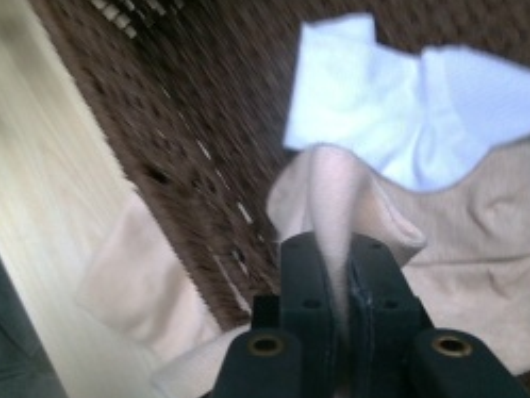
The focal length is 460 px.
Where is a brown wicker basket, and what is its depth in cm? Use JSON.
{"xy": [177, 54], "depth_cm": 32.4}
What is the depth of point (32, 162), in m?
0.346
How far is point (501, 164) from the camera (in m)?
0.248
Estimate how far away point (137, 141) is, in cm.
21.9
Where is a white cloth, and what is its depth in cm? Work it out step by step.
Location: (420, 111)
Edges: (431, 189), (475, 52)
Apparent size = √((475 − 431)² + (189 − 52)²) = 144 px
Actual size ≈ 8.3 cm
Distance = focal length × actual size / apparent size = 460 × 8.3 / 144 = 26.5 cm
